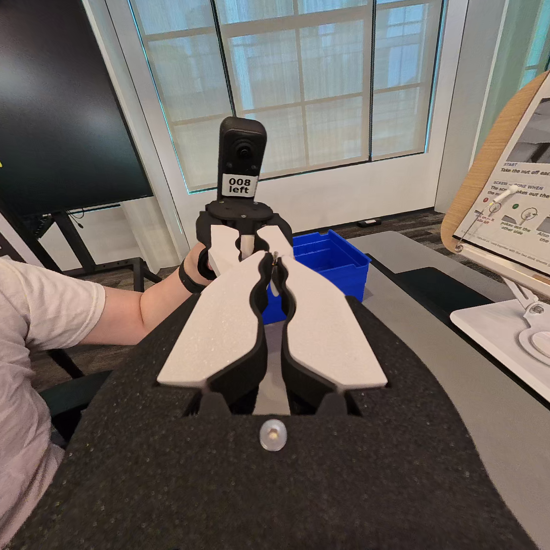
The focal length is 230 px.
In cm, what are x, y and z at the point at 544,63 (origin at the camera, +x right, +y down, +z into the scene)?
(309.9, -244.0, 265.7)

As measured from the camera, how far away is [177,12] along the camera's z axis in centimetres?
210.4

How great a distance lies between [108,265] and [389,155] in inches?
127.74

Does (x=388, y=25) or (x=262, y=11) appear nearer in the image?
(x=262, y=11)

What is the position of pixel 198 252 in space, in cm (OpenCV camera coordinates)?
(-10.0, -2.9, 30.1)

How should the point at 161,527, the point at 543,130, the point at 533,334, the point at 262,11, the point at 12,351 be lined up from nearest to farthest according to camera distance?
the point at 161,527
the point at 543,130
the point at 12,351
the point at 533,334
the point at 262,11

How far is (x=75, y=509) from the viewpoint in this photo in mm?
39

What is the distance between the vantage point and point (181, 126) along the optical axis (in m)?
2.47

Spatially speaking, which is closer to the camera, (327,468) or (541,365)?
(327,468)

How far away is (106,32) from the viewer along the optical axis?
74.39 inches

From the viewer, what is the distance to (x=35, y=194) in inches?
54.18

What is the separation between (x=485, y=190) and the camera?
331 mm

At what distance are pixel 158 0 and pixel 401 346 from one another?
10.975 ft

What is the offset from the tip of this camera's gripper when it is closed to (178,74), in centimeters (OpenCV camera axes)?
(-95.4, -197.7, 214.9)

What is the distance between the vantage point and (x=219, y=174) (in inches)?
9.99

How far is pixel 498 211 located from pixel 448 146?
11.172 ft

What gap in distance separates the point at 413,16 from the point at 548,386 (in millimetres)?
3627

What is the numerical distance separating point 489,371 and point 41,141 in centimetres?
204.2

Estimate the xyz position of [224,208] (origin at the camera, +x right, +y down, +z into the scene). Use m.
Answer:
(-0.055, -0.072, 0.251)

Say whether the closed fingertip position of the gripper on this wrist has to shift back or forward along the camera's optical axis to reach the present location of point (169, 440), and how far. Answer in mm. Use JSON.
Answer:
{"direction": "back", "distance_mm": 95}

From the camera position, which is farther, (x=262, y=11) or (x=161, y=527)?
(x=262, y=11)

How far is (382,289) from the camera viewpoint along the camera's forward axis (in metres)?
0.52

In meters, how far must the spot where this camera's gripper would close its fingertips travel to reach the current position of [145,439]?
0.11

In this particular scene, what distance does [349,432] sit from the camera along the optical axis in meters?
0.05

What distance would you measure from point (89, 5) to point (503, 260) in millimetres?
2954

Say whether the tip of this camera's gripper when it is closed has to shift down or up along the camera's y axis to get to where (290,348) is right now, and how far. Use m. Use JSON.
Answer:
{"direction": "down", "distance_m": 0.033}

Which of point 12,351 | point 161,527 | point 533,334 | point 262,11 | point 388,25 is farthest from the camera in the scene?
point 388,25
